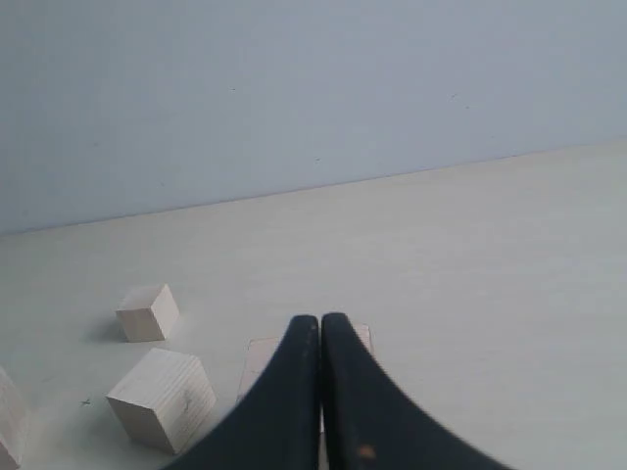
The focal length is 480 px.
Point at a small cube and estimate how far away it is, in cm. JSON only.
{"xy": [164, 399], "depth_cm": 33.7}
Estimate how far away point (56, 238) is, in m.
0.732
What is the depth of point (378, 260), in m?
0.506
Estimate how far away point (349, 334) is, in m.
0.103
